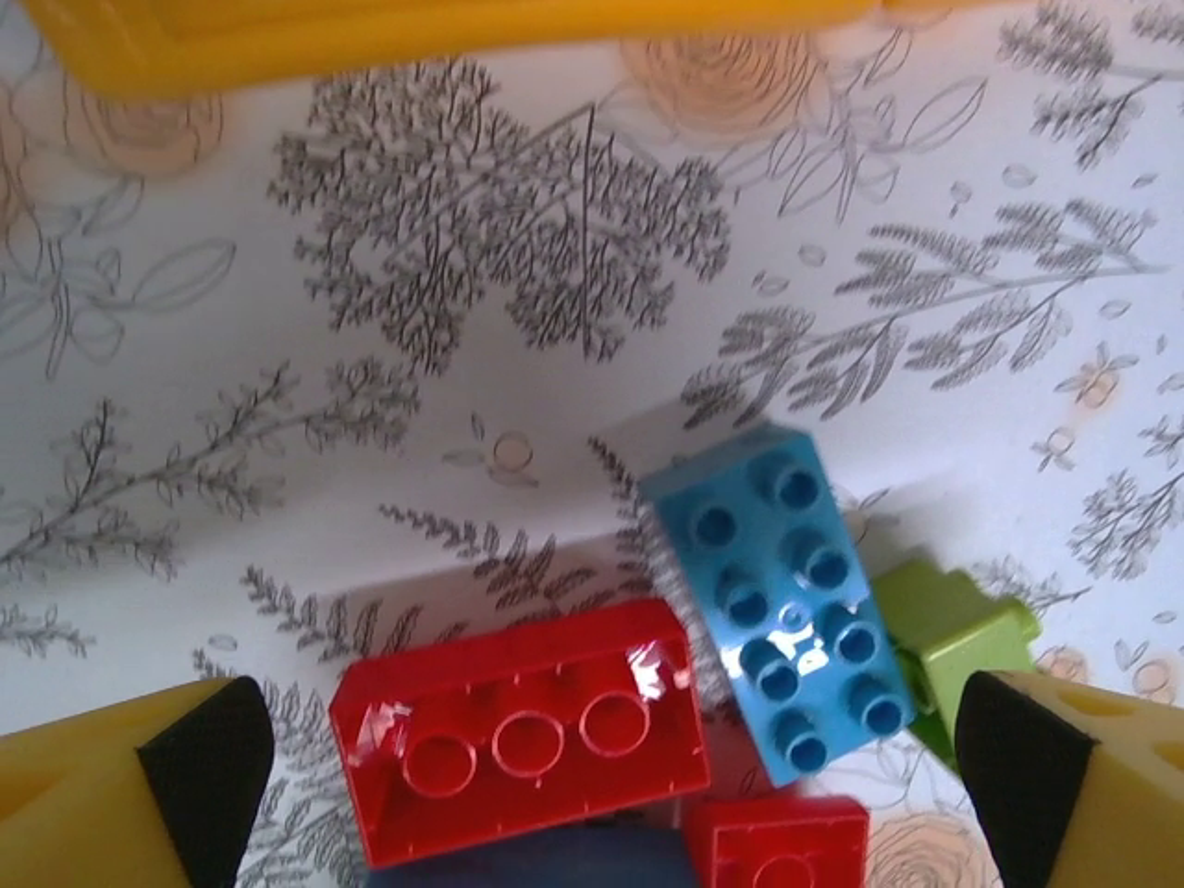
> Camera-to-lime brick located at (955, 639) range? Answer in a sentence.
Seen from the camera, the lime brick located at (955, 639) lies at a depth of 12.8 centimeters.
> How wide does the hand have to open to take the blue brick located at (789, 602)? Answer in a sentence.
The width across the blue brick located at (789, 602) works out to 3.0 centimeters.
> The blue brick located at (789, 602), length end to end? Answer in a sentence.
Lengthwise, the blue brick located at (789, 602) comes in at around 6.6 centimeters.
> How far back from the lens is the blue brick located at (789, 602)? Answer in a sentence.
The range from the camera to the blue brick located at (789, 602) is 13.6 centimeters.
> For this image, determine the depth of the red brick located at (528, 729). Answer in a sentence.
Measured from the camera, the red brick located at (528, 729) is 13.1 centimeters away.
